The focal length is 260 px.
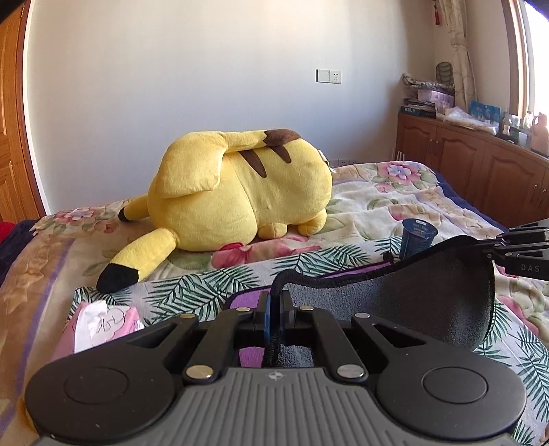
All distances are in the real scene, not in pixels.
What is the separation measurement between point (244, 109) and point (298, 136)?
3.175 feet

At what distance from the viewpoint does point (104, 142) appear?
115.4cm

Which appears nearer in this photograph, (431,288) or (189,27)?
(431,288)

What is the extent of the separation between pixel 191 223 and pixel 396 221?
0.479m

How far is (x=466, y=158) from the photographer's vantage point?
3.602 ft

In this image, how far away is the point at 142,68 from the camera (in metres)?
1.020

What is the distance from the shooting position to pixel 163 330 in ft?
0.266

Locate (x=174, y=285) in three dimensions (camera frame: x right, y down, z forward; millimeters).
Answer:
(-158, 74, 369)

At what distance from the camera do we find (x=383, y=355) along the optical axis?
6.6 cm

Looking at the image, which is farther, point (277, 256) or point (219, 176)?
point (277, 256)

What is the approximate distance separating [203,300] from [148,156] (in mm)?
1269

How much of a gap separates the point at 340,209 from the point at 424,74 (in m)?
1.724

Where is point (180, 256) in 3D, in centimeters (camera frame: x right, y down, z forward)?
(-17.8, 3.4, 45.1)

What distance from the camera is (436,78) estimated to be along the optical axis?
1.426 m

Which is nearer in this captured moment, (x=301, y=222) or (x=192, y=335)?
(x=192, y=335)

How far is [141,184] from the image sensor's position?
135.7 cm

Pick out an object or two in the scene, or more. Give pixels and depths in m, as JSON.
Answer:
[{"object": "big yellow plush", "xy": [236, 199], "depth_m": 0.463}, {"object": "towel", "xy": [404, 301], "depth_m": 0.213}, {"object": "pink tissue pack", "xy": [100, 325], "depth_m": 0.211}, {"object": "floral bedspread", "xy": [384, 192], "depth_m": 0.746}]

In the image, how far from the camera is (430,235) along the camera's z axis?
0.374m
